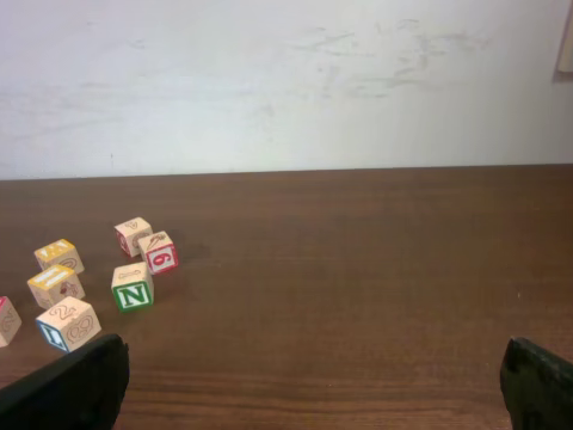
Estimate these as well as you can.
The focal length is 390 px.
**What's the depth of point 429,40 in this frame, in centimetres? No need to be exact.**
53

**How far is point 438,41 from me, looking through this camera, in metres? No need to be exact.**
0.53

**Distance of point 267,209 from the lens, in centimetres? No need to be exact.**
53

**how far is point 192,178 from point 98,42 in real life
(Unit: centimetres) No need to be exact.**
23

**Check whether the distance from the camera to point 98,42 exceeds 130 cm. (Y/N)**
N

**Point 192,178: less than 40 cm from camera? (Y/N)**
N

